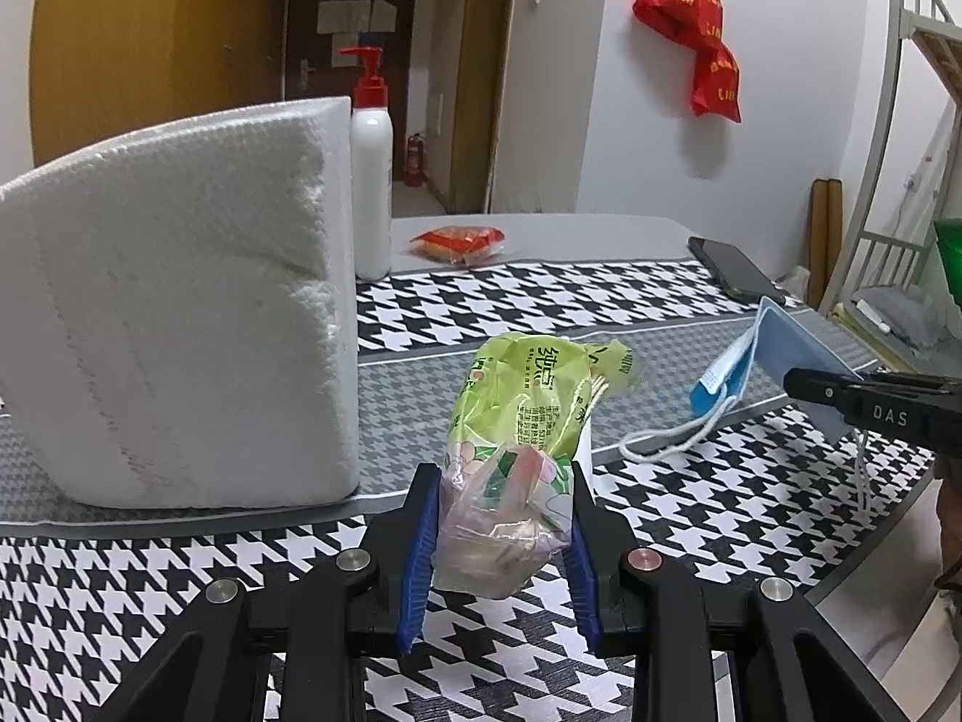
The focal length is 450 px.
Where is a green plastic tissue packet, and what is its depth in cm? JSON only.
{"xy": [527, 399], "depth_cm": 11.4}
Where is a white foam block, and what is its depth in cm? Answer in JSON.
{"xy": [157, 291], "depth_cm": 11.1}
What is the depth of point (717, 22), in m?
1.006
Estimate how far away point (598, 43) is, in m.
1.089
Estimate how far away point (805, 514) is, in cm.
19.8
